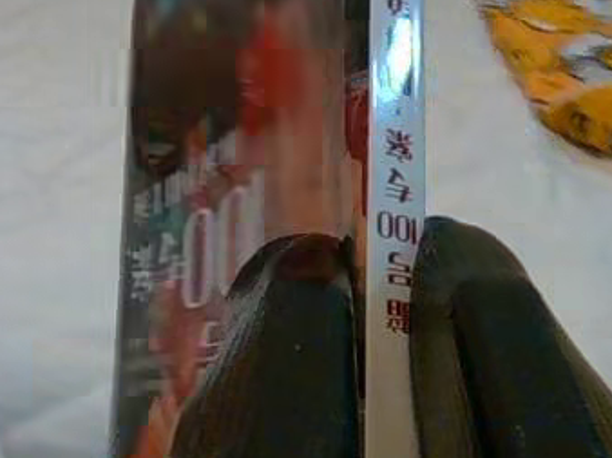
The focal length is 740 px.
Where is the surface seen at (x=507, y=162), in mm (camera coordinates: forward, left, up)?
(530, -146, 48)

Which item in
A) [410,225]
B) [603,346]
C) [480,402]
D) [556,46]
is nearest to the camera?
[480,402]

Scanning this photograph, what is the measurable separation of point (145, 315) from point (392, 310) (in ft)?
0.400

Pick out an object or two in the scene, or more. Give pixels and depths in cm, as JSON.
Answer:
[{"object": "book", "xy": [285, 120], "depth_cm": 14.1}]

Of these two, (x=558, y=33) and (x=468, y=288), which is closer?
(x=468, y=288)

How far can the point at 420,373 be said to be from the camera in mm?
81

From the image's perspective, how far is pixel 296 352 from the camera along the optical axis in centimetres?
6.8

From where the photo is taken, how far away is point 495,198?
482 millimetres

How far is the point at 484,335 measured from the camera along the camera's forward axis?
0.069 metres

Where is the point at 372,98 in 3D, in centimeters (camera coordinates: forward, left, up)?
(9.1, -0.8, 1.6)

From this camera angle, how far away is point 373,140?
0.089 meters

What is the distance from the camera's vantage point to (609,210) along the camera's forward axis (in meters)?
0.484

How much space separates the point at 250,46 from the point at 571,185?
403 mm

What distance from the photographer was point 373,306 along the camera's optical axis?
85 mm

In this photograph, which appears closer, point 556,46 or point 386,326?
point 386,326

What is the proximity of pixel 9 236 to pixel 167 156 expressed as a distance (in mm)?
228

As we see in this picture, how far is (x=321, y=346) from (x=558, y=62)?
2.355 feet

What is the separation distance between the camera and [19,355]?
0.333 metres
